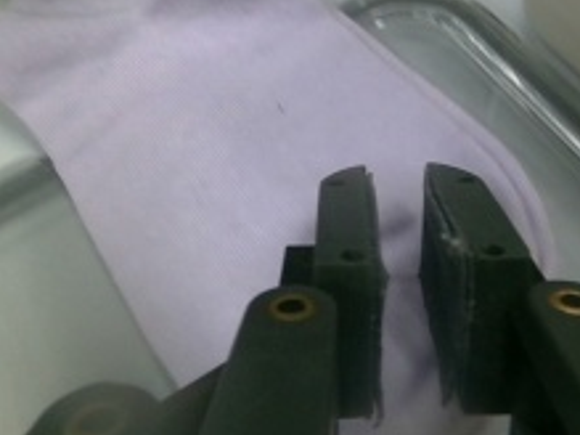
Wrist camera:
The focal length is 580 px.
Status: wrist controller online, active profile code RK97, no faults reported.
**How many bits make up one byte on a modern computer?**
Eight bits

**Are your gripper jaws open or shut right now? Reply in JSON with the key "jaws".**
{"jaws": "open"}

**Measure the straight-line distance from the point near x=221, y=102 to the spot at pixel x=38, y=171. Reply in plain English.**
Measured in 3D, the distance from the point near x=221, y=102 to the spot at pixel x=38, y=171 is 53 millimetres.

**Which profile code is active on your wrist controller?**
The active profile code is RK97.

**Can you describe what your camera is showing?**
A dark two-fingered gripper is poised over a pale lilac piece of fabric, with what looks like a clear glass or plastic dish beside it.

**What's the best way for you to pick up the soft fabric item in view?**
Pinch a fold gently, then lift slowly.

**Not the pixel distance, the real one: how far is the spot at pixel x=546, y=102 from the spot at pixel x=409, y=94? Reply in plain English.**
Taking depth into account, the spot at pixel x=546, y=102 and the spot at pixel x=409, y=94 are 38 millimetres apart.

**Tell me the distance from the camera to the point near x=221, y=102. Reply in plain English.**
As far as I can tell, the point near x=221, y=102 is 146 millimetres from the camera.

